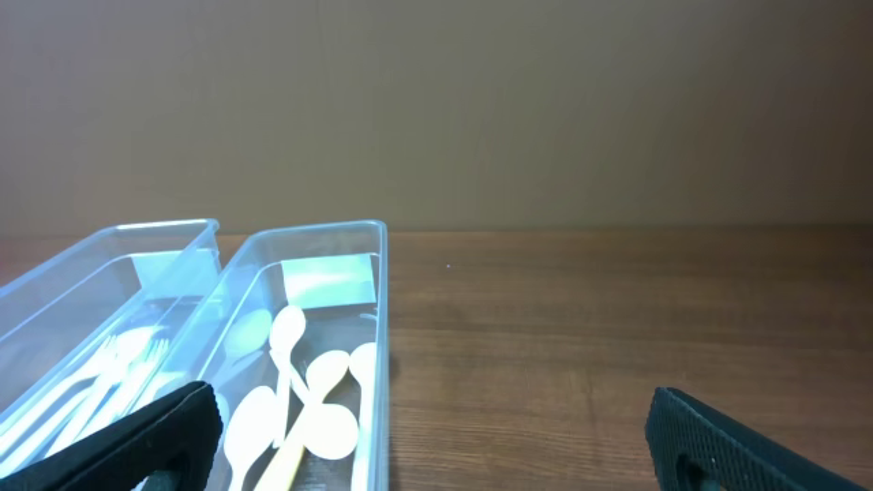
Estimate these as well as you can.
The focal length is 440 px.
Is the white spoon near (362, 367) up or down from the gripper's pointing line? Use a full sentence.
For pointing at the white spoon near (362, 367), the required vertical shift in the gripper's own frame is down.
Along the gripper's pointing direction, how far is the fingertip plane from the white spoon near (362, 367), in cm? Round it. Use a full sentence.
The axial distance from the jaws to the white spoon near (362, 367) is 22 cm.
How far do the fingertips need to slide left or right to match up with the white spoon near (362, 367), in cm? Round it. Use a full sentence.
With respect to the gripper tips, the lateral displacement of the white spoon near (362, 367) is 6 cm left.
